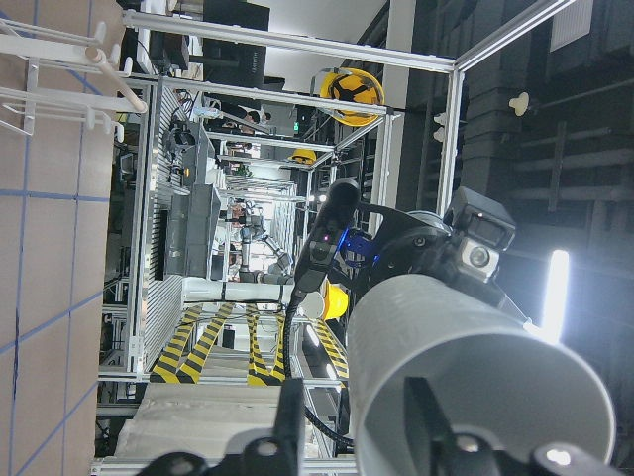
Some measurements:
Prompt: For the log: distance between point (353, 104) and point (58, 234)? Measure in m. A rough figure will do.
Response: 1.2 meters

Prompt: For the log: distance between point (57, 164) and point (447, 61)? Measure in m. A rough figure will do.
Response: 1.0 meters

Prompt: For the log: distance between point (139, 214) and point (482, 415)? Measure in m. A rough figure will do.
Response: 1.7 meters

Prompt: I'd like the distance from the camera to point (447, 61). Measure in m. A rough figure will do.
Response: 1.3 meters

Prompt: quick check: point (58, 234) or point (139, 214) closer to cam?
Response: Point (58, 234)

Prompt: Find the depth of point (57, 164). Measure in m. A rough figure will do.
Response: 0.8 meters

